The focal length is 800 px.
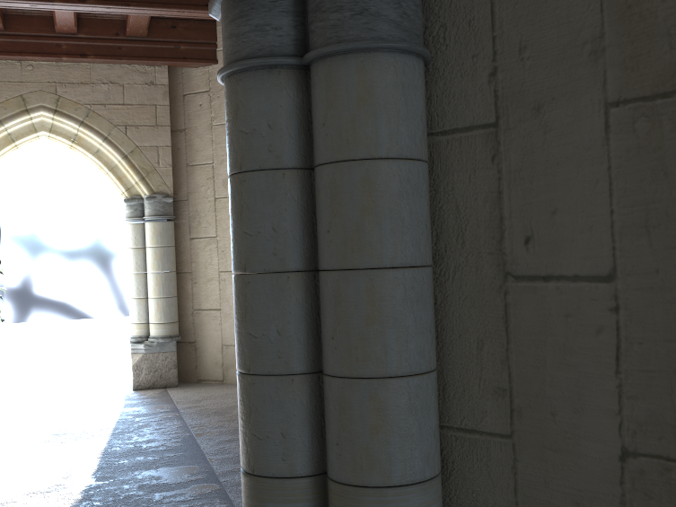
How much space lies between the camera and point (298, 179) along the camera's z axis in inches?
70.7

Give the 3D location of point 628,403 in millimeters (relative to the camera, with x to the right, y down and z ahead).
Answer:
(564, 291, 1532)

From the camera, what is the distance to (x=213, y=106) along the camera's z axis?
24.1 ft

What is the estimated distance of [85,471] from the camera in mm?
4288

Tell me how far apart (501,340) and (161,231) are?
19.2ft

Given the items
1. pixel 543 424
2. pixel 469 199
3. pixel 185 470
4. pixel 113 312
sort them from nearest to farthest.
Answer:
pixel 543 424 → pixel 469 199 → pixel 185 470 → pixel 113 312

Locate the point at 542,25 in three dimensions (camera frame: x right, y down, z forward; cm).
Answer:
(42, -47, 165)

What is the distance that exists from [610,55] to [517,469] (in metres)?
0.88

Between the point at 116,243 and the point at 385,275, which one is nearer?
the point at 385,275

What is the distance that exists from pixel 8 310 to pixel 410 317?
7.85 meters

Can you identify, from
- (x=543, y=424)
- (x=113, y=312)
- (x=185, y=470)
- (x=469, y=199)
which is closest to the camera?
(x=543, y=424)

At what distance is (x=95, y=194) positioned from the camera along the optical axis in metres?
8.90

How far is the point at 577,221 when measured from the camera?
160 centimetres

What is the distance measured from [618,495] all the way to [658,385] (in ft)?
0.79

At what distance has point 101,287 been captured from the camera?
8.89 metres

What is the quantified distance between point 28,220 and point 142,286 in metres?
2.18

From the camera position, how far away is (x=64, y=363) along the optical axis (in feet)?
31.3

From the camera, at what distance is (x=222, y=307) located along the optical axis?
24.0 feet

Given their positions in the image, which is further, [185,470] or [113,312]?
[113,312]

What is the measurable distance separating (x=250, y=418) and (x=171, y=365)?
221 inches

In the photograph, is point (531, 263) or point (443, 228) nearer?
point (531, 263)

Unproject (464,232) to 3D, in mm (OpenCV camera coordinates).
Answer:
(286, -46, 1794)

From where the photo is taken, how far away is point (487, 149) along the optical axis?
175 centimetres
